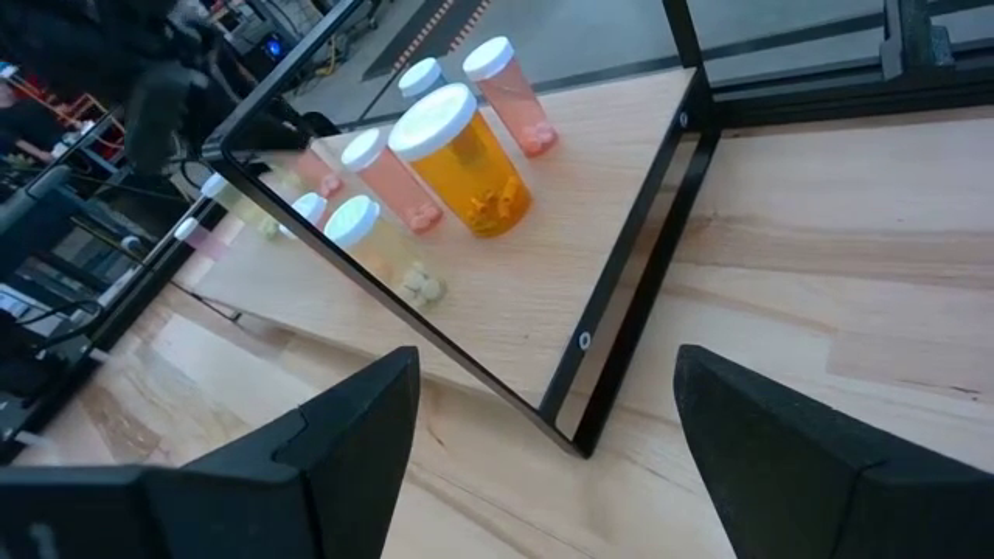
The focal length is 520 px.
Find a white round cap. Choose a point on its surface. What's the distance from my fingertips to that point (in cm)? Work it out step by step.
Where the fingertips would meet: pixel (544, 366), depth ≈ 10.9 cm
White round cap: pixel (423, 75), depth ≈ 25.6 cm
Forward = object depth − fingertip depth = 25.6 − 10.9 = 14.7 cm
Right of the fingertips ≈ -4.6 cm
Down from the fingertips ≈ -12.0 cm
Distance = √(forward² + right² + down²) = √(14.7² + (-4.6)² + (-12.0)²) = 19.5 cm
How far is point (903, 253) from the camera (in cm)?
19.6
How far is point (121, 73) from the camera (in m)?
0.321
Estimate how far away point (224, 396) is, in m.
0.360
